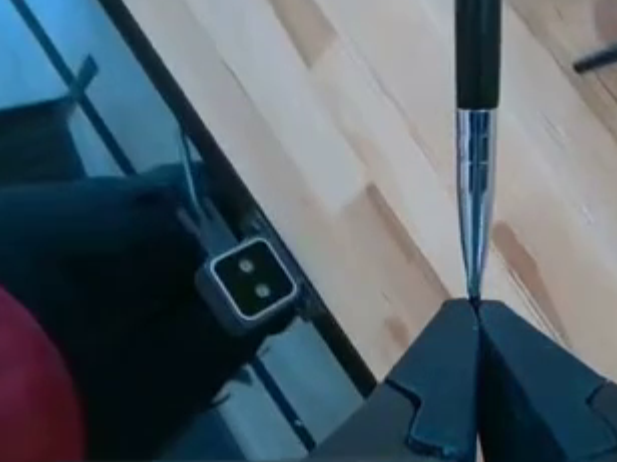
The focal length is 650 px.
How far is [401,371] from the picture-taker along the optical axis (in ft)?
0.256

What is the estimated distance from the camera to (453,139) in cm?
30.8

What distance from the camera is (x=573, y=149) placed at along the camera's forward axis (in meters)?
0.266

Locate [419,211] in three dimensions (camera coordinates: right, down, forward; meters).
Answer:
(0.059, -0.010, 0.338)

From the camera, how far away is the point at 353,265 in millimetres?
388

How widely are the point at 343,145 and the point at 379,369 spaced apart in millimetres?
142

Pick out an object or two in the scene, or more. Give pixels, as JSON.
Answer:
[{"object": "thin dark-handled makeup brush", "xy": [473, 73]}]

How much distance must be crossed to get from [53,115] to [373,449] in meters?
2.363

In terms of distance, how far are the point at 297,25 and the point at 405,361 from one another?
30.0 centimetres

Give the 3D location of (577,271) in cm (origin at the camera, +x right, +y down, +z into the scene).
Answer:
(12.4, 1.9, 28.6)

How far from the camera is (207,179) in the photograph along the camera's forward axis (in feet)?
1.481

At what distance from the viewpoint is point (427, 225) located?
13.31 inches

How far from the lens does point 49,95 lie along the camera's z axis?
2.352 m

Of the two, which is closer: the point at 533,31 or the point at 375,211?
the point at 533,31

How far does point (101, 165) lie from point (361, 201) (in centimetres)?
204.6

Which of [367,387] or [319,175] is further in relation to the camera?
[367,387]

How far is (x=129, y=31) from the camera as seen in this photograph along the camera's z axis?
1.503ft

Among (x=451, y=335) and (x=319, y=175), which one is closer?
(x=451, y=335)
